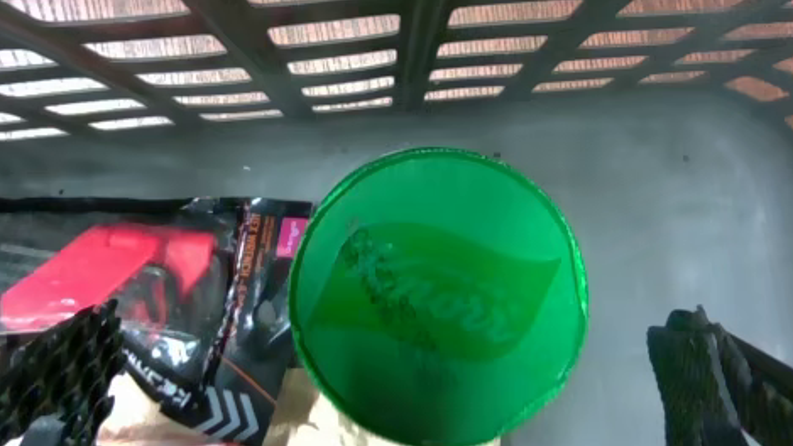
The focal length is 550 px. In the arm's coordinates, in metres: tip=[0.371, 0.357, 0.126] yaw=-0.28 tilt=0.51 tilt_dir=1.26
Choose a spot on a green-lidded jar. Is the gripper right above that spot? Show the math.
Green-lidded jar: pixel (440, 303)
Where the gripper would land: (379, 313)
Error right in the picture ≈ 0.013 m
Error up in the picture ≈ 0.003 m
Picture right, in the arm's axes = (cos(yaw), sin(yaw)) = (cos(-0.28), sin(-0.28)) = (0.961, -0.276)
Picture up, in the arm's axes = (-sin(yaw), cos(yaw)) = (0.276, 0.961)
Move = error right × picture right + error up × picture up = 0.013 × (0.961, -0.276) + 0.003 × (0.276, 0.961) = (0.013, -0.001) m
Goal = tip + move = (0.371, 0.357) + (0.013, -0.001) = (0.384, 0.356) m
Distance to move = √(0.013² + (-0.001)²) = 0.013 m
Lined up (within 0.02 m)? 0.013 < 0.02, so yes
